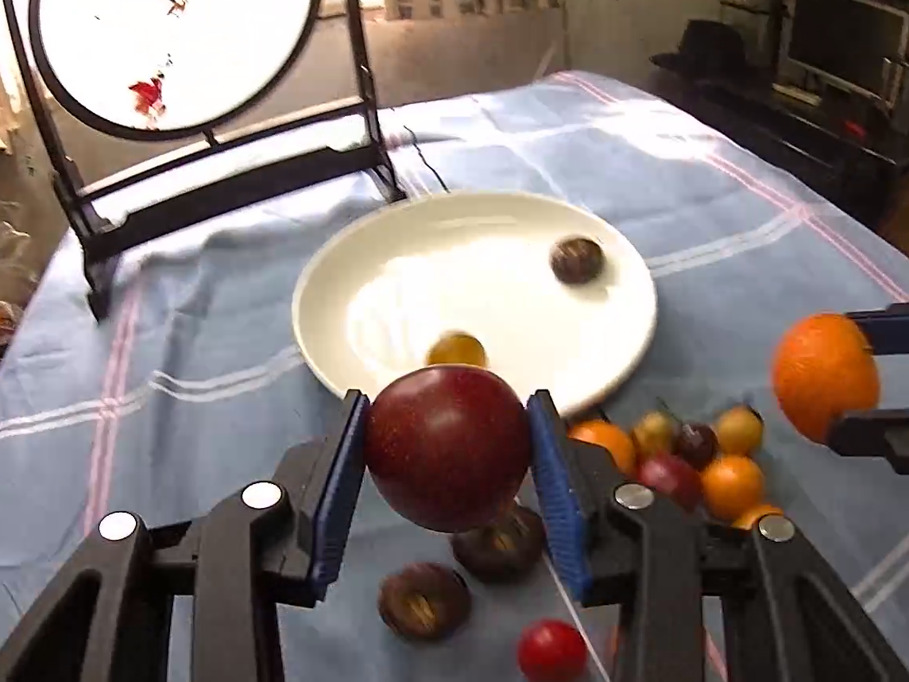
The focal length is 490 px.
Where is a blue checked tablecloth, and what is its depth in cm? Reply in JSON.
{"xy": [199, 318], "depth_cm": 38.6}
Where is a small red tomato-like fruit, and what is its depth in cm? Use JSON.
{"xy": [551, 652], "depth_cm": 15.6}
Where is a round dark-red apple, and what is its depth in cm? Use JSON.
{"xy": [447, 447], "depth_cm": 10.0}
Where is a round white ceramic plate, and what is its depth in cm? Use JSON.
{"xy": [374, 262], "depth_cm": 40.4}
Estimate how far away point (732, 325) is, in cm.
32.2
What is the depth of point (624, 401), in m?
0.284
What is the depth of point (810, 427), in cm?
11.3
